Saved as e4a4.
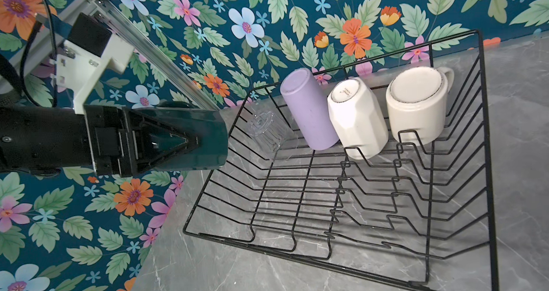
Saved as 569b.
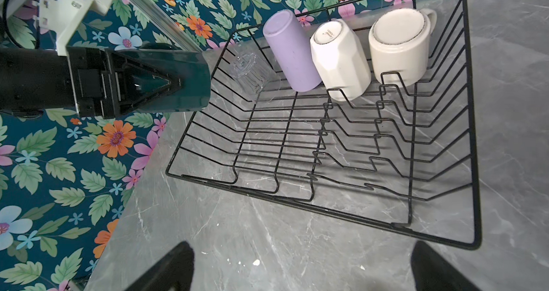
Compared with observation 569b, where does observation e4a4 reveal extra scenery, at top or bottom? top
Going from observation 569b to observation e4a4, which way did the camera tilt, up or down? up
